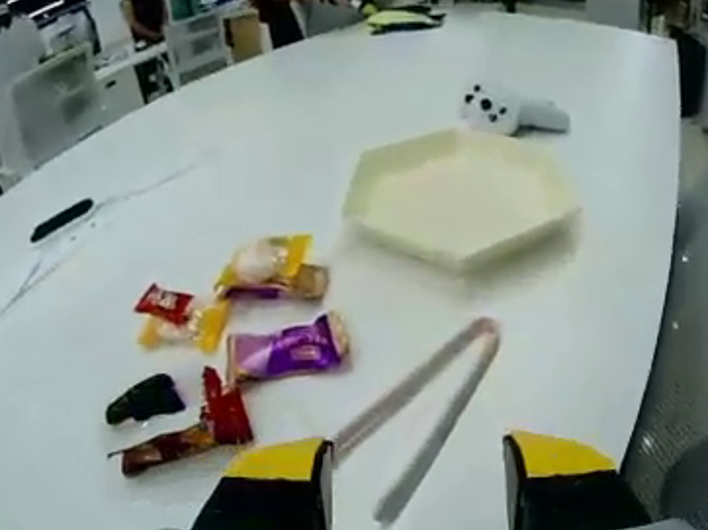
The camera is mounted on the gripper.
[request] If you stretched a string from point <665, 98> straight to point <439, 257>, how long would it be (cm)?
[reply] 61.8
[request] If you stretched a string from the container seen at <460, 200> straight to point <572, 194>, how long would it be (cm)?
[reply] 10.5
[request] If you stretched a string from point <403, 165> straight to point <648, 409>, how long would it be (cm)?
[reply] 32.9
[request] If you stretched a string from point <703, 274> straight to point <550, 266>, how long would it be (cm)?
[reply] 14.4
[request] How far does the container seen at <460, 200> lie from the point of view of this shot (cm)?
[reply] 37.2
